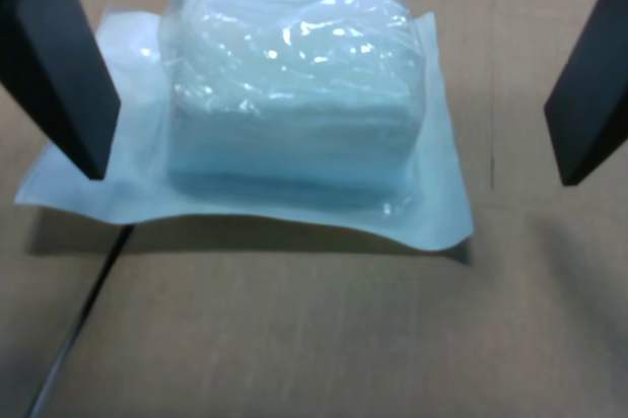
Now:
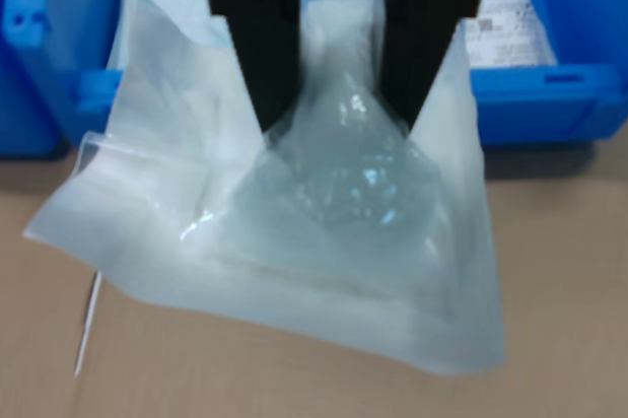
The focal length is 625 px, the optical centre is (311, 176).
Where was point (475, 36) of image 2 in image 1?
out of view
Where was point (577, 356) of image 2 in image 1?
out of view
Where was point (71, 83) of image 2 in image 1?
out of view
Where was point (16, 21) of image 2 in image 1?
out of view
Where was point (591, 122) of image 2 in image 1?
out of view
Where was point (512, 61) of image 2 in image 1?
out of view
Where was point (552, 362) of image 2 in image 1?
out of view
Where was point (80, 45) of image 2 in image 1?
out of view
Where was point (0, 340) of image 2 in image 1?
out of view
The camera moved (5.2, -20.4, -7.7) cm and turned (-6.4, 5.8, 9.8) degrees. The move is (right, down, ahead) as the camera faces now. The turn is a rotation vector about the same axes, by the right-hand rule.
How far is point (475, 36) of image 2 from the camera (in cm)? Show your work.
Match in image 1: out of view, so can't triangulate
Depth ≈ 37.2 cm
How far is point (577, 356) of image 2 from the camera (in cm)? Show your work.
Match in image 1: out of view, so can't triangulate
Depth ≈ 29.5 cm
